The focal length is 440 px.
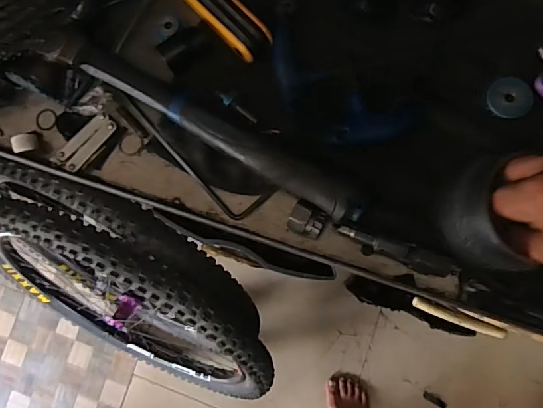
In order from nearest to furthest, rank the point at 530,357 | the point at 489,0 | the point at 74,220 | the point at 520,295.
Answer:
the point at 520,295
the point at 489,0
the point at 74,220
the point at 530,357

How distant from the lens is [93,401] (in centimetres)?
124.1

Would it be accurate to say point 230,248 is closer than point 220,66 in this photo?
No

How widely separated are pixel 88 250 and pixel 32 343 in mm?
843

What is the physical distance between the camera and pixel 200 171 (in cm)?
40.7

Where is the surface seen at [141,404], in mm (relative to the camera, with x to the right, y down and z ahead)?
(-362, 555, 1212)

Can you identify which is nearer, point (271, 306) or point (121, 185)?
point (121, 185)

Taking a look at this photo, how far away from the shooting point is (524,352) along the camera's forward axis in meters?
1.117

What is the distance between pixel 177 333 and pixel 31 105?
806mm

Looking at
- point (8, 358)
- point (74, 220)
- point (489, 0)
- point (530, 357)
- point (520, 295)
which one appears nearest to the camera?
point (520, 295)

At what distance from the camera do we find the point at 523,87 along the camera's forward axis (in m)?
0.377

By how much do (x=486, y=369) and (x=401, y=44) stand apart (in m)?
1.030

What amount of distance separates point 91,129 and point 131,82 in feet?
0.199

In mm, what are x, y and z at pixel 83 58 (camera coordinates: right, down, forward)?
(-171, -133, 399)

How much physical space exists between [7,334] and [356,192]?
1330mm

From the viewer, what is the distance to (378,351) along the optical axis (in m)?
1.172

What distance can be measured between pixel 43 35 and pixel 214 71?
0.153 metres

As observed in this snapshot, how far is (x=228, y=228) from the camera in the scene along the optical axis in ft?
1.329

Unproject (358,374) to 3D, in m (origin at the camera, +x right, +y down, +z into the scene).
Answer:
(0.231, 0.454, 1.164)

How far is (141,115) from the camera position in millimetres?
420

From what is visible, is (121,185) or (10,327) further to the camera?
(10,327)

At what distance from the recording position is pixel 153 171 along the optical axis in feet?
1.370

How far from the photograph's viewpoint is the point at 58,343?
1.278m
